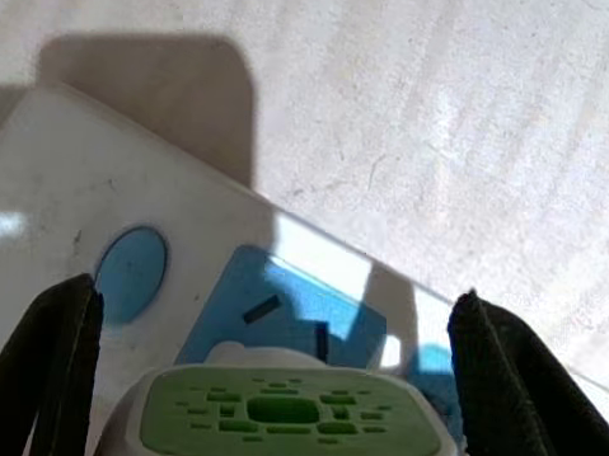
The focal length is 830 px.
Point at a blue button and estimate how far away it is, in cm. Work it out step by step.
Pixel: (132, 266)
Opposite edges: (101, 260), (157, 291)
Span in pixels = sqrt((157 - 101)**2 + (291 - 260)**2) = 64 px
Physical span ~ 1.3 cm
Distance = focal length * physical span / span in pixels = 830 * 1.3 / 64 = 16.9 cm
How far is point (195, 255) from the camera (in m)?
0.167
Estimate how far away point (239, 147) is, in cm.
19.2
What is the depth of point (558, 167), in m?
0.192
